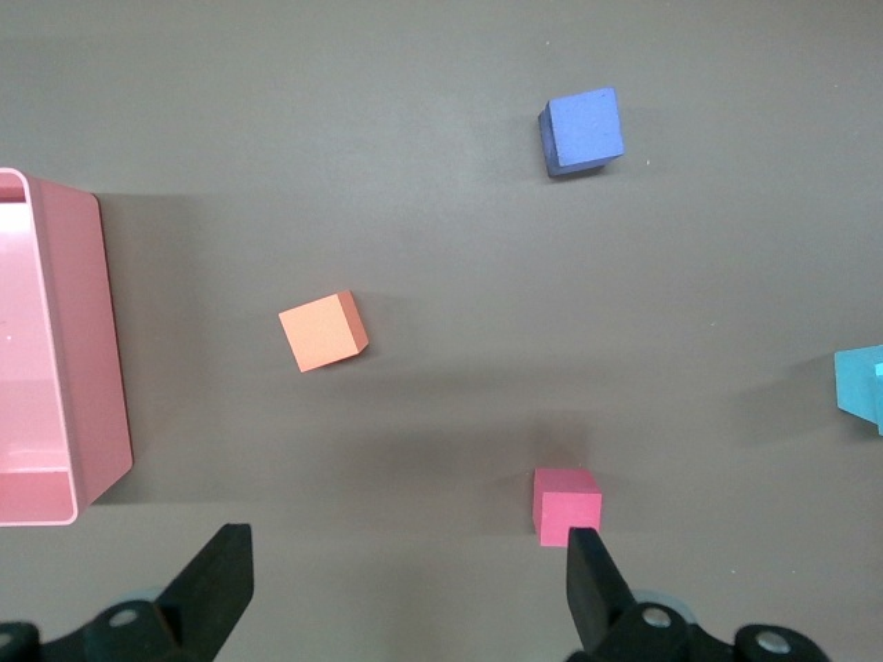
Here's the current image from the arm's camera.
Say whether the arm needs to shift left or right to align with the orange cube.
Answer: left
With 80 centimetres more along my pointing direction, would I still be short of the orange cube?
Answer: No
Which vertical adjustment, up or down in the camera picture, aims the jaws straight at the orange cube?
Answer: up
